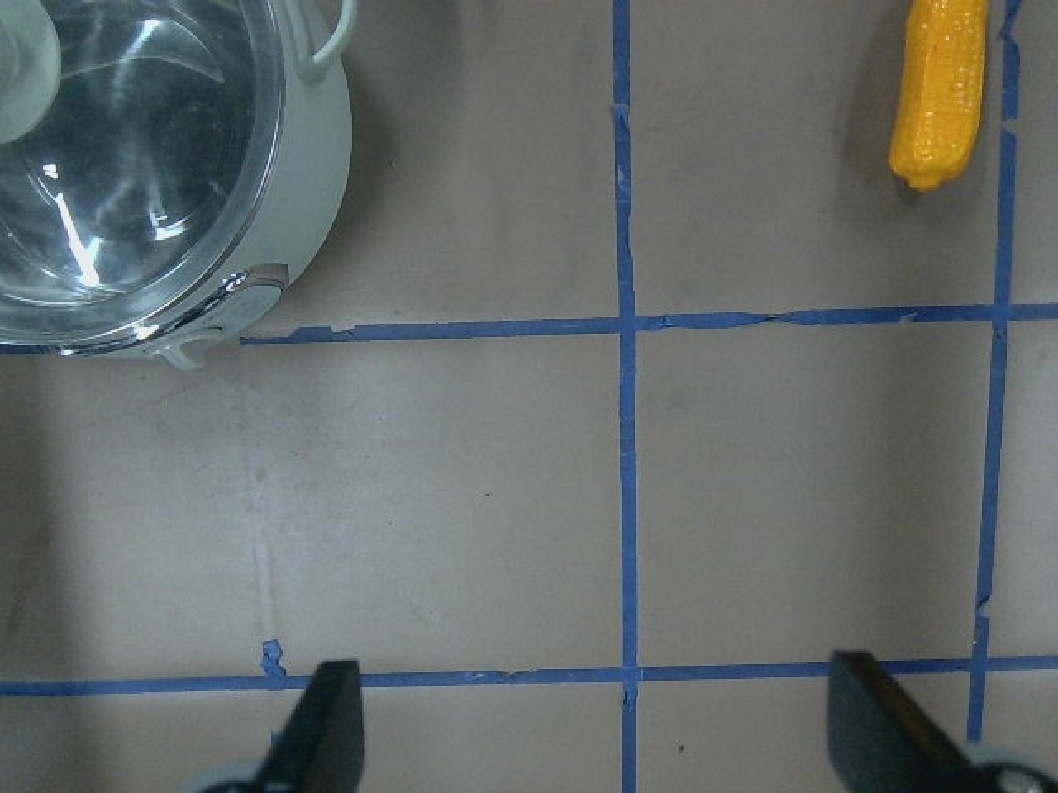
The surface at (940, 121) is 0.037 m above the tabletop.
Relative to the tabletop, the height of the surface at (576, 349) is 0.000 m.
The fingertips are 0.340 m off the tabletop.
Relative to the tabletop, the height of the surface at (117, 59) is 0.057 m.
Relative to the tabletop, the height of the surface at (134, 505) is 0.000 m.
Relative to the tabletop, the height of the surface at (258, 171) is 0.130 m.
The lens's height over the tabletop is 0.490 m.
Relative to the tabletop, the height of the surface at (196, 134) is 0.051 m.
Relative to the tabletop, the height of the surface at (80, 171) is 0.061 m.
